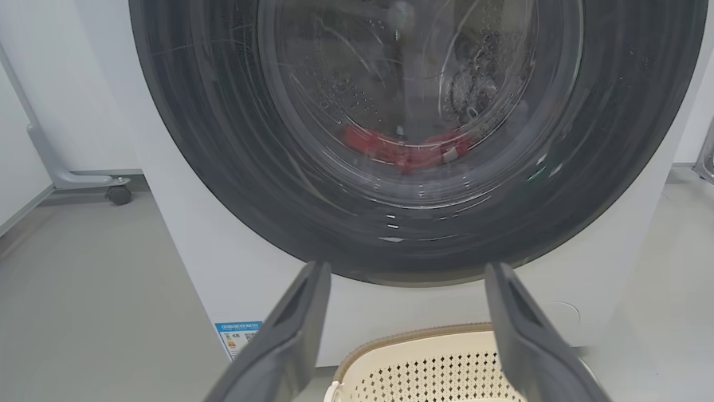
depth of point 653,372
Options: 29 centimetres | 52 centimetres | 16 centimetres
52 centimetres

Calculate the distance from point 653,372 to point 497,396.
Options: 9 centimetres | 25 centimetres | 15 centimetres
25 centimetres

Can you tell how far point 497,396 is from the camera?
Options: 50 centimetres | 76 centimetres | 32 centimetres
50 centimetres

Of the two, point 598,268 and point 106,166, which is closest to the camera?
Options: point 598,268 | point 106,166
point 598,268

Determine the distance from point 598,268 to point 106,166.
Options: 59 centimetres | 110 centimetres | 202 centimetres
110 centimetres

